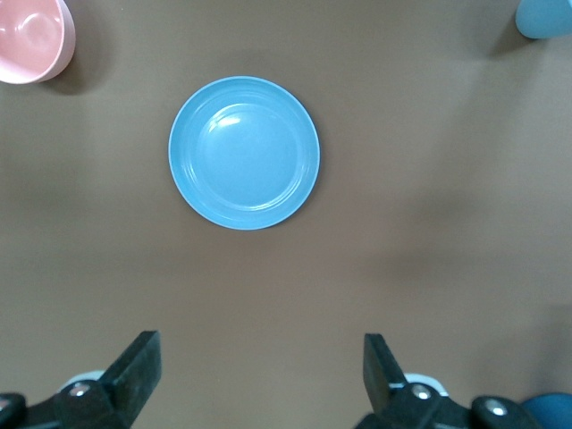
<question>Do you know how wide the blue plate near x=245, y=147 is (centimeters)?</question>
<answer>About 19.9 centimeters, judging by the image.</answer>
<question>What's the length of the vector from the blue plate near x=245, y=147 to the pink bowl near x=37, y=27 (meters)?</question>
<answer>I get 0.307 meters.</answer>
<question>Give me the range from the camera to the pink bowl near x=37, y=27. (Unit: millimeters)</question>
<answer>Roughly 443 millimeters.</answer>
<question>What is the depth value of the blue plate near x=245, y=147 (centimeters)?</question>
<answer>The blue plate near x=245, y=147 sits about 46.7 centimeters away.</answer>
